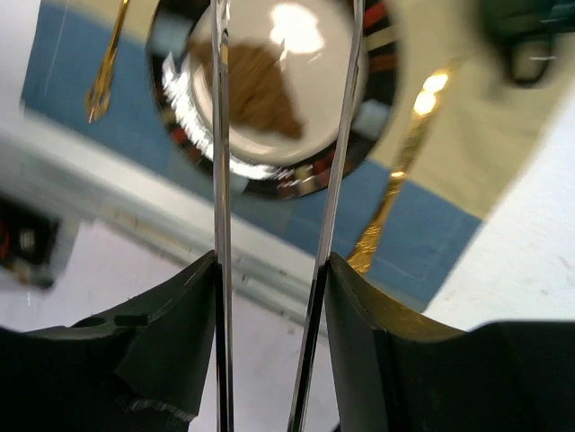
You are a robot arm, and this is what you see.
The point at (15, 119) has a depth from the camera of 14.3 inches.
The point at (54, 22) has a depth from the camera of 13.0 inches.
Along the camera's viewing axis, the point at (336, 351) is 4.5 inches out.
